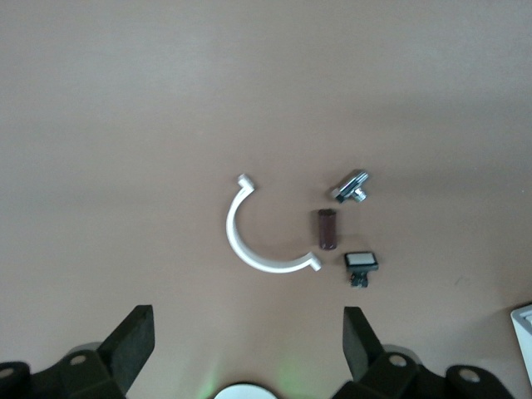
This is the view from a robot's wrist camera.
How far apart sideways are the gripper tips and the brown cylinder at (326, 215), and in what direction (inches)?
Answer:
4 in right.
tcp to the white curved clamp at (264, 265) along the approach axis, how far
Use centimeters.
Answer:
Roughly 37 cm ahead of the tips.
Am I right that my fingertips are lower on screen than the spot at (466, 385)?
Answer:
No.
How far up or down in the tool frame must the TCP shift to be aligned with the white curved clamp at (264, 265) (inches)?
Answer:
It's 3 in down.
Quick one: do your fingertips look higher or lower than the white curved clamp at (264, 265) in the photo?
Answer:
In the photo, the fingertips appear lower than the white curved clamp at (264, 265).
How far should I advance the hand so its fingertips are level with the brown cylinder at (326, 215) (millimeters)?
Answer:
About 336 mm.
